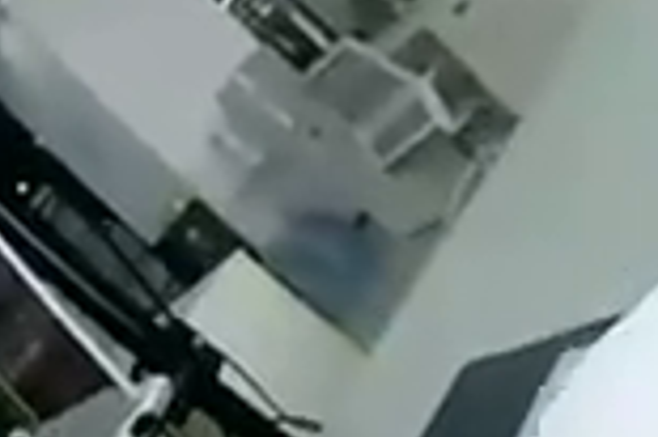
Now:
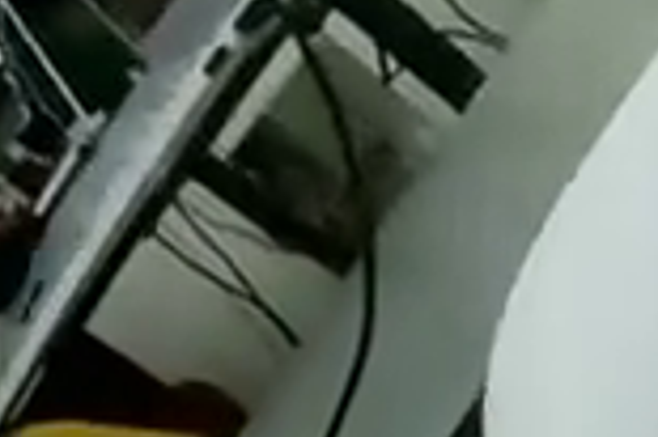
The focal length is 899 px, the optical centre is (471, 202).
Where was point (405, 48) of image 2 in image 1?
[247, 433]
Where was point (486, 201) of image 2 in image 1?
out of view
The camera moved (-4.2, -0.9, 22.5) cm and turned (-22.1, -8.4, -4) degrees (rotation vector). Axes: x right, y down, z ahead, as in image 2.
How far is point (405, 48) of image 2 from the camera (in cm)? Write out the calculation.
Match in image 1: (247, 433)
Lens distortion: too large to triangulate
Depth ≈ 58.8 cm
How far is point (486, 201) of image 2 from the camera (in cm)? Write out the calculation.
Match in image 1: out of view, so can't triangulate
Depth ≈ 39.8 cm
